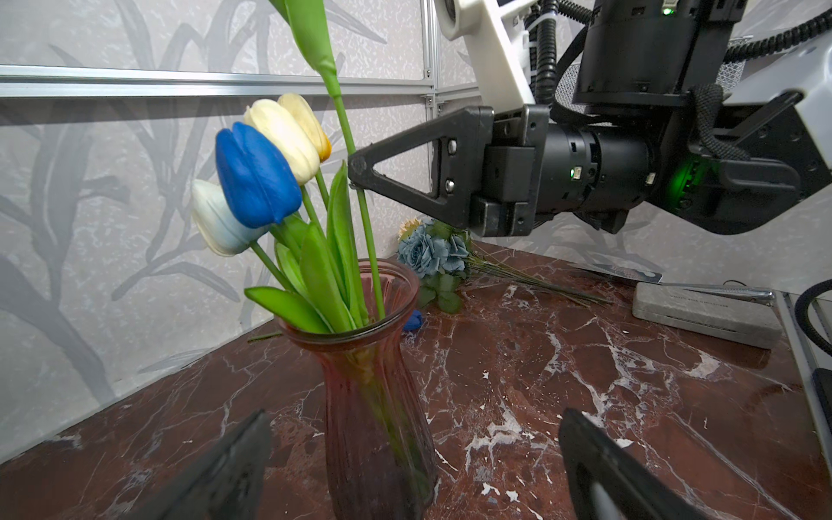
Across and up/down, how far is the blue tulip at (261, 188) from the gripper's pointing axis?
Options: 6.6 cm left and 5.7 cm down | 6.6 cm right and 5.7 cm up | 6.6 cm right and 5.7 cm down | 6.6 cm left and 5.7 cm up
6.6 cm left and 5.7 cm up
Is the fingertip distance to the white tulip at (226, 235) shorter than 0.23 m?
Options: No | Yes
Yes
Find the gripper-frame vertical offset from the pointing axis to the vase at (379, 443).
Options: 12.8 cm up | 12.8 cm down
12.8 cm down
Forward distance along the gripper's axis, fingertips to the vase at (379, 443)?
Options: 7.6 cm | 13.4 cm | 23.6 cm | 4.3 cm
7.6 cm
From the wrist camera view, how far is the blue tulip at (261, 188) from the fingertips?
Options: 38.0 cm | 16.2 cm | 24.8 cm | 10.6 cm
10.6 cm
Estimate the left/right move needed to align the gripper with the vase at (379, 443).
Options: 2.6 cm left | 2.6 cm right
2.6 cm left
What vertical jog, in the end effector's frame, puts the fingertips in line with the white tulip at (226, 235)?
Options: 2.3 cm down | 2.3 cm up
2.3 cm up
